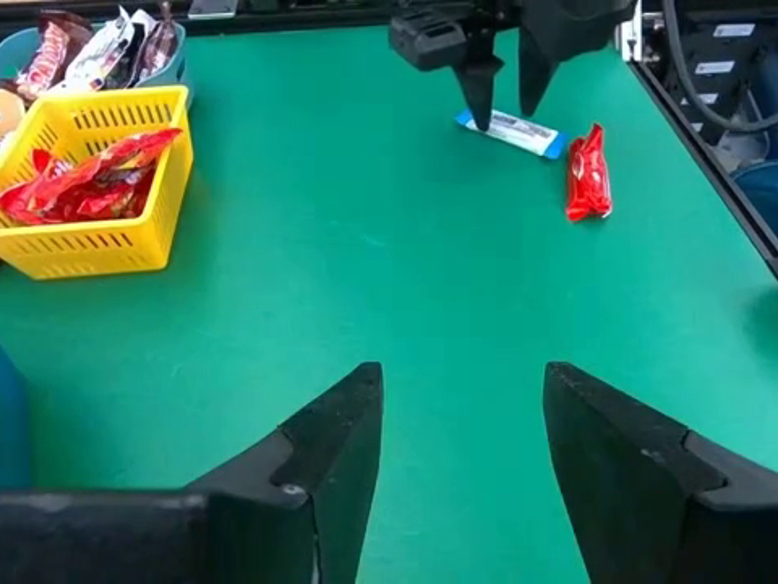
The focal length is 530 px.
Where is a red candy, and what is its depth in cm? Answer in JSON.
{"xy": [589, 167], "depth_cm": 38.7}
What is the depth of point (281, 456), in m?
0.066
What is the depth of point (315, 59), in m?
0.532
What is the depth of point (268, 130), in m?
0.454
